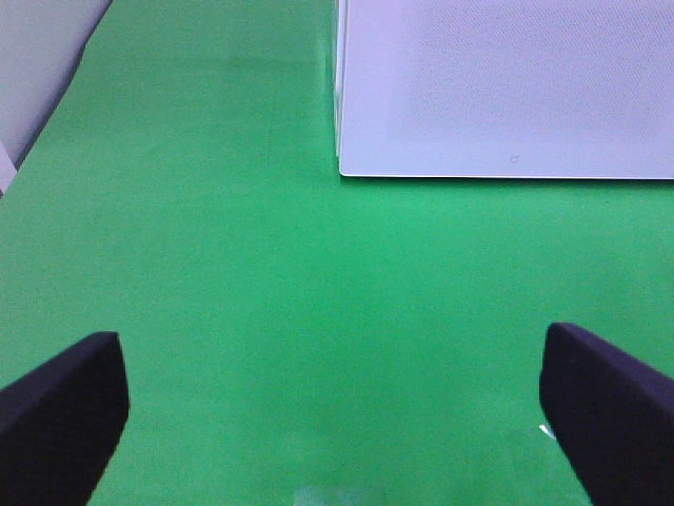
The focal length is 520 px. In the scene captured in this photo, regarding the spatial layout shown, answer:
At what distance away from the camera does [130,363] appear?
387 mm

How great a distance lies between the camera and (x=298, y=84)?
0.628 m

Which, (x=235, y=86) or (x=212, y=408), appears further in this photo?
(x=235, y=86)

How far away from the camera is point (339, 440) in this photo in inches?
13.78

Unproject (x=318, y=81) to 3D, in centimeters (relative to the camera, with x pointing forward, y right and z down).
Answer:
(63.3, -2.0, -18.0)

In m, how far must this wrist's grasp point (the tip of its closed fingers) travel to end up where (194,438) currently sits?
0.271

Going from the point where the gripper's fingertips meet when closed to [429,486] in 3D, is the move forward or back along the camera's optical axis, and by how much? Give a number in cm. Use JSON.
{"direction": "forward", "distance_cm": 21.0}

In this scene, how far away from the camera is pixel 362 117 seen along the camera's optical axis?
45.3 cm

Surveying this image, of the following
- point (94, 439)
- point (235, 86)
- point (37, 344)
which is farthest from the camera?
point (235, 86)

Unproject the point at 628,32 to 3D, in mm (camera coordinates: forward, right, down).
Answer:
(406, 227, -153)

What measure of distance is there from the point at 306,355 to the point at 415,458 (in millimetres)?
104

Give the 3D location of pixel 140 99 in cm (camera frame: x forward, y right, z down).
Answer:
(60.9, -22.6, -15.2)

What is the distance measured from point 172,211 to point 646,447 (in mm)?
455

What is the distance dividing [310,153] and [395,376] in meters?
0.260

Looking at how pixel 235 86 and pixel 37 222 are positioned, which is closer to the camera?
pixel 37 222

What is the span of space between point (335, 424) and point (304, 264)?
140 mm

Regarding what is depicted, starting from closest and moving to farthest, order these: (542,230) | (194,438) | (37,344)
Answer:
(194,438) < (37,344) < (542,230)

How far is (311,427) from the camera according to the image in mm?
355

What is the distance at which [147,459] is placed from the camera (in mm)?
343

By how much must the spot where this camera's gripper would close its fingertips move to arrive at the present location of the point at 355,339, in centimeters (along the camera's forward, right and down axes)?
(27.9, 1.6, 5.3)

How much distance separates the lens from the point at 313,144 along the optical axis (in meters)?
0.555

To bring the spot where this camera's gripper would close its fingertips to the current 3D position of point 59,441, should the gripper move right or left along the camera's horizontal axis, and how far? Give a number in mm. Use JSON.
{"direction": "left", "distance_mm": 49}

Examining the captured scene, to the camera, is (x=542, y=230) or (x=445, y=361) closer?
(x=445, y=361)

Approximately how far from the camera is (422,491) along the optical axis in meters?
0.329

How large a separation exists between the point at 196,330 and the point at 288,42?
1.437ft

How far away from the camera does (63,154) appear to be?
0.543 meters

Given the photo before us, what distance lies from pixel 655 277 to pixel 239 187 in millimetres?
378
